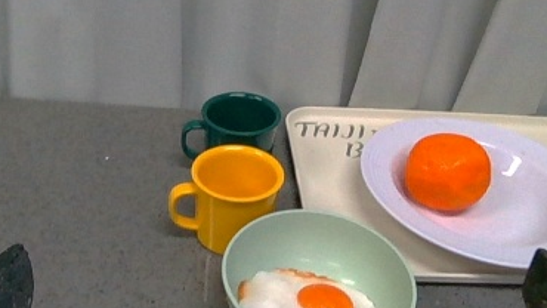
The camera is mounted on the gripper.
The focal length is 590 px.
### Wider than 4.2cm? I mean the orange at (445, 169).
yes

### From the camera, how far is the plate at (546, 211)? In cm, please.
Somewhere near 57.6cm.

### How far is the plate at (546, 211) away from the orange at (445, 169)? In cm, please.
I get 13.2cm.

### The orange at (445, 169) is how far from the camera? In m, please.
0.531m.

